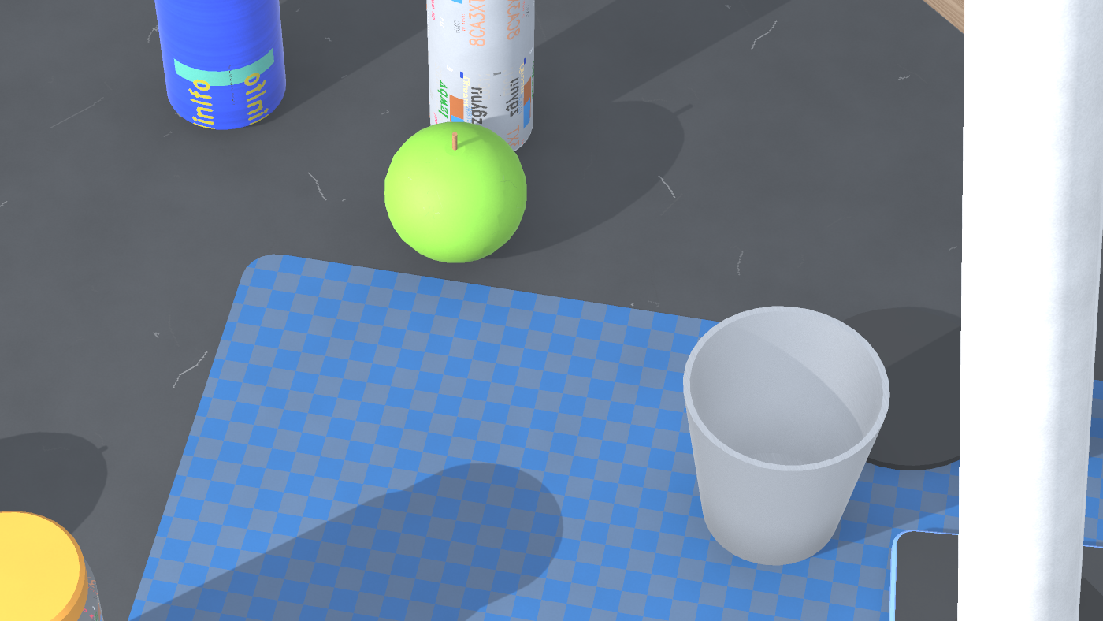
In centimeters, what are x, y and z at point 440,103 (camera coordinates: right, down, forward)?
(-5.6, -10.4, 143.3)

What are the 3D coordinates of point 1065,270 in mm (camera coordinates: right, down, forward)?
(163, -13, 905)

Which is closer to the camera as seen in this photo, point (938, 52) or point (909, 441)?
point (909, 441)

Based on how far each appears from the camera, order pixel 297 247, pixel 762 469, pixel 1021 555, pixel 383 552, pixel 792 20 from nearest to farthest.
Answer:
pixel 1021 555
pixel 762 469
pixel 383 552
pixel 297 247
pixel 792 20

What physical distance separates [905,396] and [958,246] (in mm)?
104

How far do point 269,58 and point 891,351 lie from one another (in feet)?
1.136

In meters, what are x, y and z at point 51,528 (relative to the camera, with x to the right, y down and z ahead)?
(-0.203, 0.088, 1.154)

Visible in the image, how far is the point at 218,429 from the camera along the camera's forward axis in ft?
4.420

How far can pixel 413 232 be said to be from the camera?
1379 millimetres

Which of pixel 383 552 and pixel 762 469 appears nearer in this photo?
pixel 762 469

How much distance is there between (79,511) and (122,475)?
0.027 meters

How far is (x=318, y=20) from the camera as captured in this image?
1.518 meters

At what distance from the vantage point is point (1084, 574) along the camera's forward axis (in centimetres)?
129.3

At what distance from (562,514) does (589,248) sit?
0.162 metres

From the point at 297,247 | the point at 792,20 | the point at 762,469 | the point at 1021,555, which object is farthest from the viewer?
the point at 792,20

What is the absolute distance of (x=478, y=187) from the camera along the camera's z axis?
53.82 inches

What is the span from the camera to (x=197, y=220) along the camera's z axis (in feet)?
4.688

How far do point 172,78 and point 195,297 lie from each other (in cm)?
12.3

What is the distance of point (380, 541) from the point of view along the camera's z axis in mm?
1308

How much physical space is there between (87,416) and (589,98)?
0.318 metres

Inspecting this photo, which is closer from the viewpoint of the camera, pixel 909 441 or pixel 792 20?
pixel 909 441

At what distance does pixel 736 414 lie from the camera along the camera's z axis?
4.311ft

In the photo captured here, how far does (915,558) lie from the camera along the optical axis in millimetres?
1297
